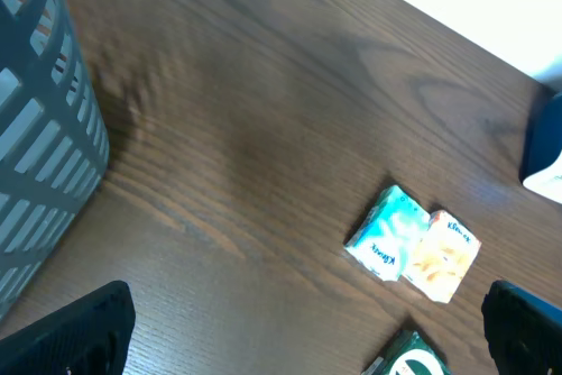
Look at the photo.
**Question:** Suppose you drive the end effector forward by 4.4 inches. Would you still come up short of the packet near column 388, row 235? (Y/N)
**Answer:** Y

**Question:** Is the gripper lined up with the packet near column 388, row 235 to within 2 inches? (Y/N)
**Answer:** N

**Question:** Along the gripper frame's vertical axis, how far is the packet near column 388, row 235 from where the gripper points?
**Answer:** down 4.8 inches

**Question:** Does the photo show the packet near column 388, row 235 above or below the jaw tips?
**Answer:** above

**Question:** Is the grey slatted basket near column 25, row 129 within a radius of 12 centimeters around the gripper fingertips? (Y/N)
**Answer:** N

